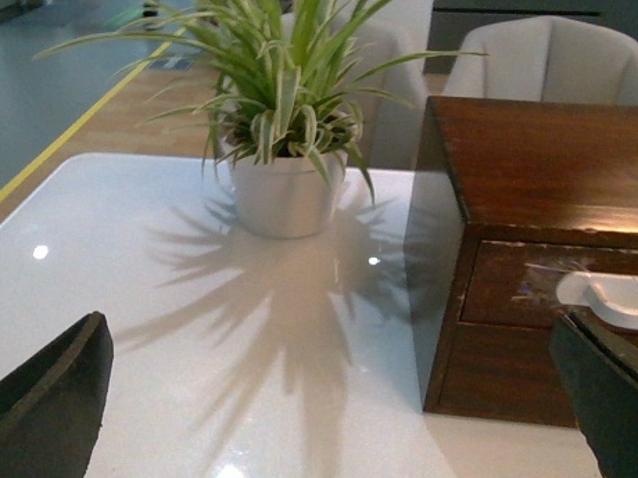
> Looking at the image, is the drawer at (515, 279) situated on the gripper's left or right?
Right
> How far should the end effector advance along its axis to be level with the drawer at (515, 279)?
0.248 metres
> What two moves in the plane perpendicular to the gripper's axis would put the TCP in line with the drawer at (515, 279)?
0.167 metres to the right; 0.171 metres down
